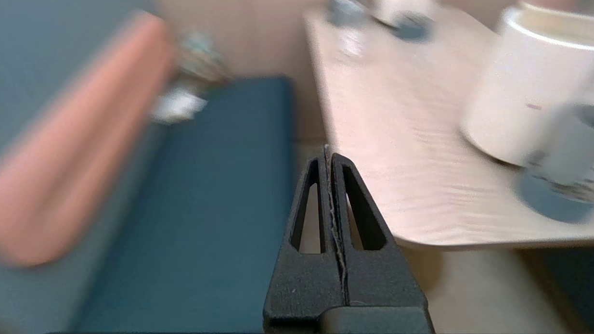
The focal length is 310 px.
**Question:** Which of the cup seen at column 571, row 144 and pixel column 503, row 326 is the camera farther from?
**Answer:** Pixel column 503, row 326

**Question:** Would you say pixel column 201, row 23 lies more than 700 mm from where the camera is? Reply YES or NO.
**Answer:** YES

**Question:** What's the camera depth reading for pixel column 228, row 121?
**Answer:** 1197 mm

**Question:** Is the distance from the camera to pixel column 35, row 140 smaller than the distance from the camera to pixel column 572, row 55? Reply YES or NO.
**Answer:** NO

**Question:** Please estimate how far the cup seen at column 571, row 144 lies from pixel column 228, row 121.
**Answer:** 1002 mm

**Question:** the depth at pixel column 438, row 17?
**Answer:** 1208 mm

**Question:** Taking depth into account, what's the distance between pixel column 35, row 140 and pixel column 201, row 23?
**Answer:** 911 mm

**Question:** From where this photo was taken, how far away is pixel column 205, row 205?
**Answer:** 896 mm

